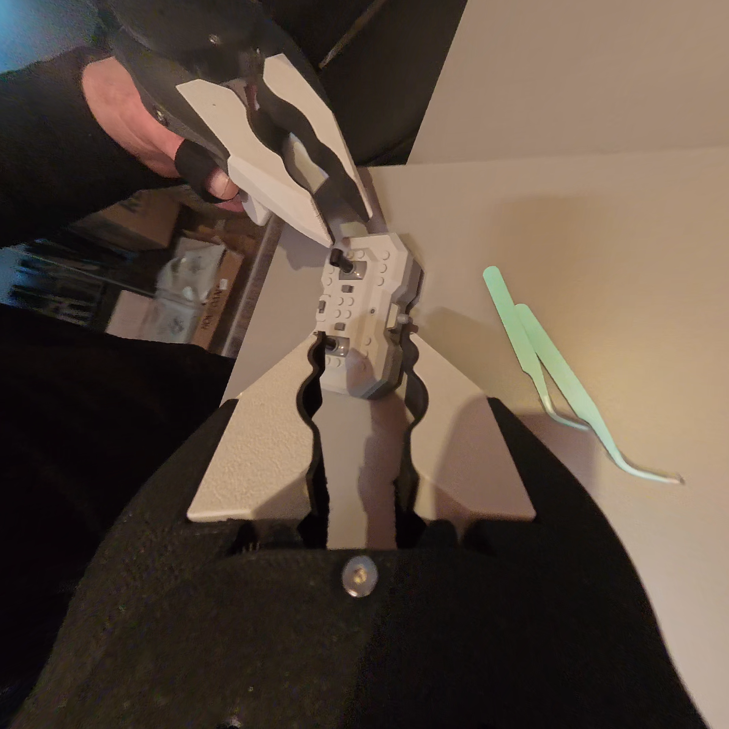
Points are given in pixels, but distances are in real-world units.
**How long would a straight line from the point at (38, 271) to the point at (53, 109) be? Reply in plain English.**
Approximately 341.2 cm.

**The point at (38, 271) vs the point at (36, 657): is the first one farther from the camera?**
yep

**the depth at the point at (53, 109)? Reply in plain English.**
That's 21.9 cm.

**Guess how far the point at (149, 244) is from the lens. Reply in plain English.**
I'd estimate 227.1 cm.

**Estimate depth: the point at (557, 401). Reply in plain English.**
The camera is 15.3 cm from the point at (557, 401).

